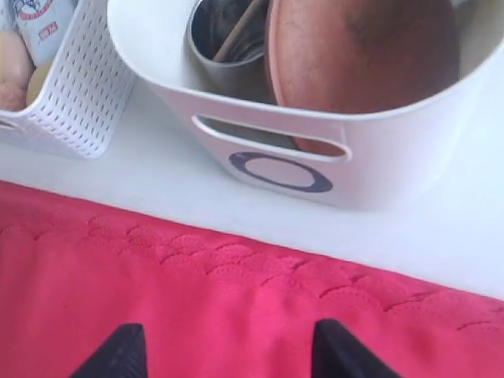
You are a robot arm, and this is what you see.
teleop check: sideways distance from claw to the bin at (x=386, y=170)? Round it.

Right: 8cm

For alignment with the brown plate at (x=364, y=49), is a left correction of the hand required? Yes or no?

No

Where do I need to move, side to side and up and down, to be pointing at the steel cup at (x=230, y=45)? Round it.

Right: 1cm, up: 7cm

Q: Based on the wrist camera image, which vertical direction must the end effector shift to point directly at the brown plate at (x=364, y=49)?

Up

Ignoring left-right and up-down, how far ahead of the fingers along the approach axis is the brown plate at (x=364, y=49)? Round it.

About 19cm

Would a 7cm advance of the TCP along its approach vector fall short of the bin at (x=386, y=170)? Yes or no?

Yes

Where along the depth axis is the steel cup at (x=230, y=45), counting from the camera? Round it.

About 29cm

